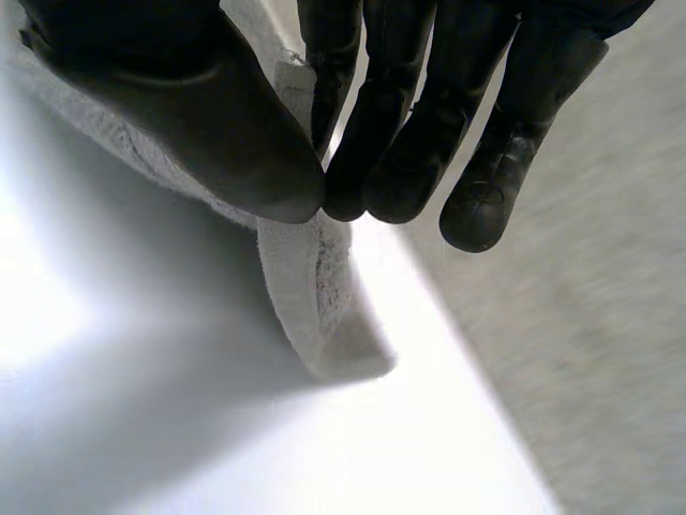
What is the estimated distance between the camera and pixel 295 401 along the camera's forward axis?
33.5 cm

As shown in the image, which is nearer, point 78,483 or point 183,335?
point 78,483

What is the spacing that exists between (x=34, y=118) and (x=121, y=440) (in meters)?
0.231

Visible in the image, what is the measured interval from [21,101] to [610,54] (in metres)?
0.618

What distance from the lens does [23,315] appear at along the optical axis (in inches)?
8.93

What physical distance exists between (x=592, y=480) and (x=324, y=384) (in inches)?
17.11

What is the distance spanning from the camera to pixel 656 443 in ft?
1.683

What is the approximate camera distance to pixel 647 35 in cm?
49.4

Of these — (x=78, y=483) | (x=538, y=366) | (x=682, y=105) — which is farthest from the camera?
(x=538, y=366)

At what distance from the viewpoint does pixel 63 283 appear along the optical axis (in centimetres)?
25.1

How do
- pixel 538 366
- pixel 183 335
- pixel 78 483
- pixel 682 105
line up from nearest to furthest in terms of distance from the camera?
pixel 78 483 < pixel 183 335 < pixel 682 105 < pixel 538 366

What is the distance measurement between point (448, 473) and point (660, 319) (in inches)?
12.55

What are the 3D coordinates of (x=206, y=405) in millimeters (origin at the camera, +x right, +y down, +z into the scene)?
(-87, 99, 277)

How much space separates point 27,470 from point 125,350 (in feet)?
0.251

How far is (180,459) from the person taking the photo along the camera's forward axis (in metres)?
0.246

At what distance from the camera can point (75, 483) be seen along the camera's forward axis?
20.5cm

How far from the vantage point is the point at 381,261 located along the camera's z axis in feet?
1.919

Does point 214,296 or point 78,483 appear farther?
point 214,296

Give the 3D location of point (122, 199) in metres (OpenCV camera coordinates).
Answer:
(-0.163, -0.041, 0.315)

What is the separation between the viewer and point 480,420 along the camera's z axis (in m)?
0.549

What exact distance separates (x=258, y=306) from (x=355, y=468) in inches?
6.09

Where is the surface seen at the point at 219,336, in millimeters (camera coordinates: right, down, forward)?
(-89, 61, 313)

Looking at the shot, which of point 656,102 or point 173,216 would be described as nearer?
point 173,216
